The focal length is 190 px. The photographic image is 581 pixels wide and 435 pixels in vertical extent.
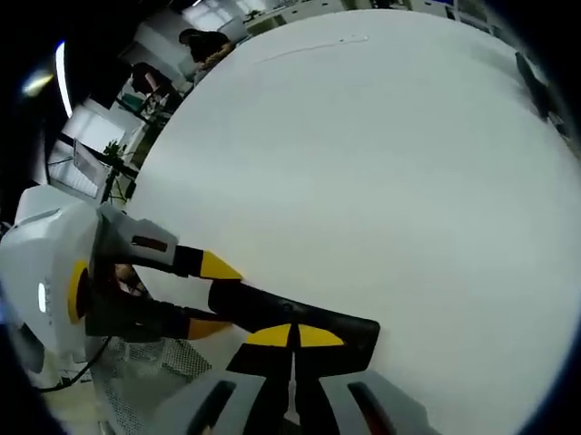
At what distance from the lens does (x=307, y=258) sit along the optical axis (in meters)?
0.151

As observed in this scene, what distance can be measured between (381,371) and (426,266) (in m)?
0.081

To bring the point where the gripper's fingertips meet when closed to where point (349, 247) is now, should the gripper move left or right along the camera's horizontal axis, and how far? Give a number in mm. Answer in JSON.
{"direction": "right", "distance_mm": 31}

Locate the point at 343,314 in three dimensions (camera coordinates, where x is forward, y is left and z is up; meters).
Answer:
(0.120, -0.035, -0.056)

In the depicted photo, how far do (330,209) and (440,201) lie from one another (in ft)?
0.300

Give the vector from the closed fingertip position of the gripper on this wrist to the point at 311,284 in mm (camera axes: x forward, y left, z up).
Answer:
(15, -4, 16)

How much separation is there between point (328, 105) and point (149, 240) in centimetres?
22.7

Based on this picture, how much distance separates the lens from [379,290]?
0.120m

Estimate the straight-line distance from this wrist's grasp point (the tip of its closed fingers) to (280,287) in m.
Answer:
0.035

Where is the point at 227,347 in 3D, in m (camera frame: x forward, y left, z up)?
(0.160, 0.065, -0.115)

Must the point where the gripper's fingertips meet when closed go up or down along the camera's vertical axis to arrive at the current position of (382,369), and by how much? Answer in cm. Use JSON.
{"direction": "down", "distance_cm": 4.2}

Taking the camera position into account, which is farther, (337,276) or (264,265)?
(264,265)

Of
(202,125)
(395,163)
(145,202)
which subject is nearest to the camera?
(395,163)

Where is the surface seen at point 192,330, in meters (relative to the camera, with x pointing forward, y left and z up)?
(0.127, 0.081, -0.080)

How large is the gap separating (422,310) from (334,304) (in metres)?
0.065

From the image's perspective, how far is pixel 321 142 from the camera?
0.176 m

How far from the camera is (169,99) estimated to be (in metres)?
1.388

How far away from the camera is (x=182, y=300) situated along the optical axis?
0.208 meters

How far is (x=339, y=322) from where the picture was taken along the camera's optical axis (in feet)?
0.379

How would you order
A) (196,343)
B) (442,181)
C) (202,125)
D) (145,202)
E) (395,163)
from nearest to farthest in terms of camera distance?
(442,181), (395,163), (196,343), (202,125), (145,202)

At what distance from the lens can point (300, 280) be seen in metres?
0.148

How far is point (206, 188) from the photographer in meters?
0.243

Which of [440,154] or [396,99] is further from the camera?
[396,99]

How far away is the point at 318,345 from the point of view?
0.081 m

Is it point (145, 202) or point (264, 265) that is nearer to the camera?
point (264, 265)

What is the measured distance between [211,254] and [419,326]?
0.164 m

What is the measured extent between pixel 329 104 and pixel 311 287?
0.203 meters
